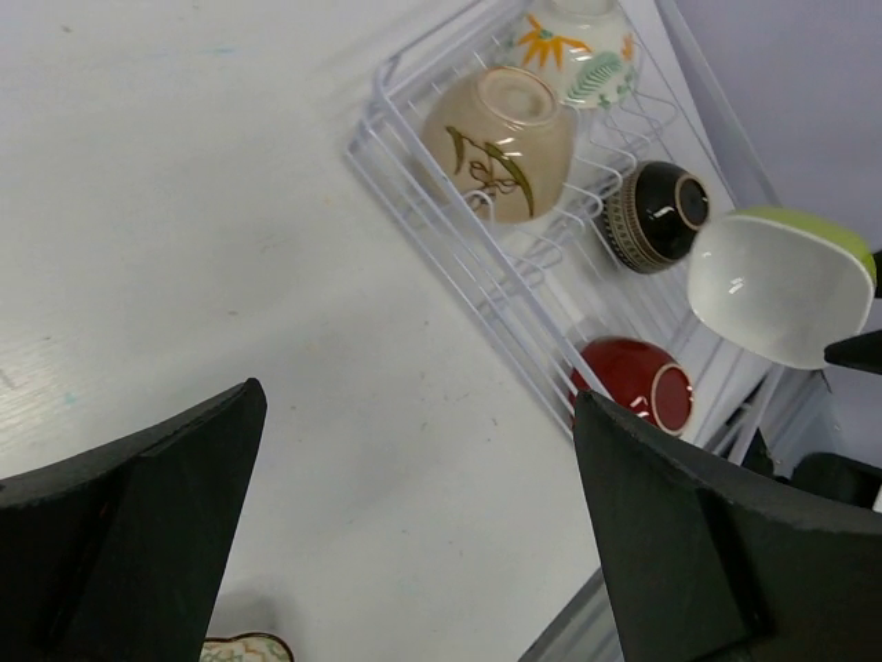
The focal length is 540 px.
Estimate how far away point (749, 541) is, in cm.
6.5
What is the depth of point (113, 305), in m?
0.32
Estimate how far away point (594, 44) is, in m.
0.41
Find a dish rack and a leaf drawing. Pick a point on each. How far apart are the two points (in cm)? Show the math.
Dish rack: at (576, 295), depth ≈ 51.9 cm
Leaf drawing: at (604, 65), depth ≈ 41.5 cm
Gap across the image ≈ 17.1 cm
Depth gap = 51.9 - 41.5 = 10.4 cm
Straight-line distance = sqrt(gap across the image^2 + depth gap^2) = sqrt(17.1^2 + 10.4^2) = 20.0 cm
